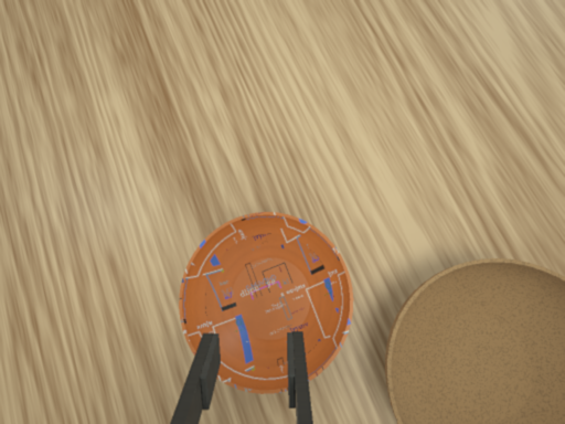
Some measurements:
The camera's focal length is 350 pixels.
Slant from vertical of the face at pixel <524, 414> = 62°
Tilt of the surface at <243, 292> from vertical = 90°
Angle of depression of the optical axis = 75°
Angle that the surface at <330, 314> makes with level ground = 46°
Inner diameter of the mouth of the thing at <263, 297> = 9 cm
